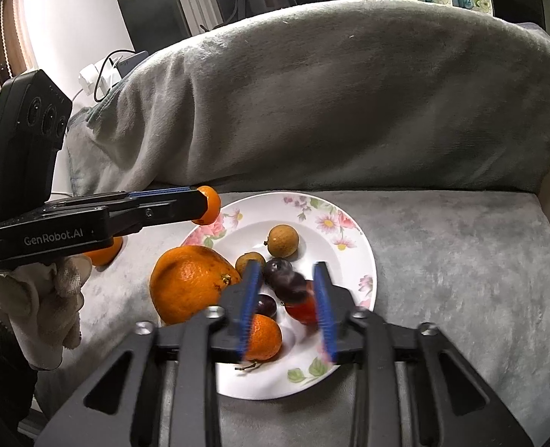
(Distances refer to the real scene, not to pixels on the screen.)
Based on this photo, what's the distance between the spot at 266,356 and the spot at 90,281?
Roughly 30.2 cm.
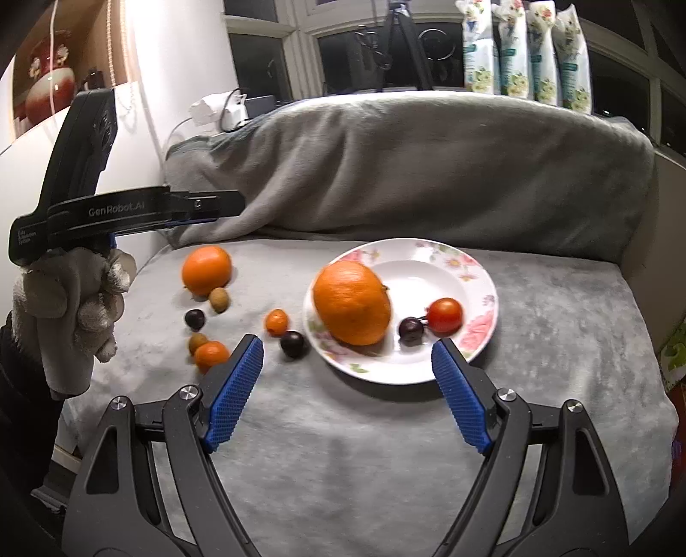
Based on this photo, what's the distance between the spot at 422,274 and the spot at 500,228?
Roughly 12.7 cm.
